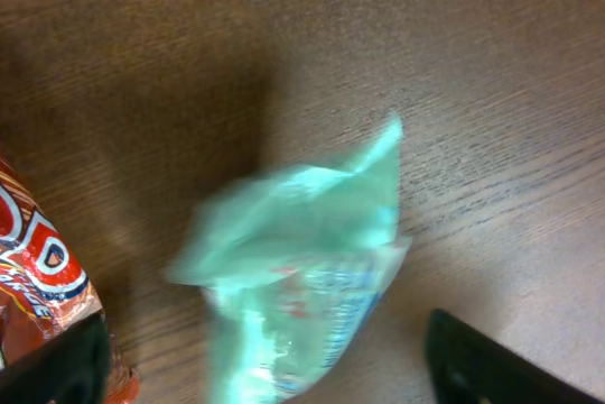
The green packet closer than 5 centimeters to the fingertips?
No

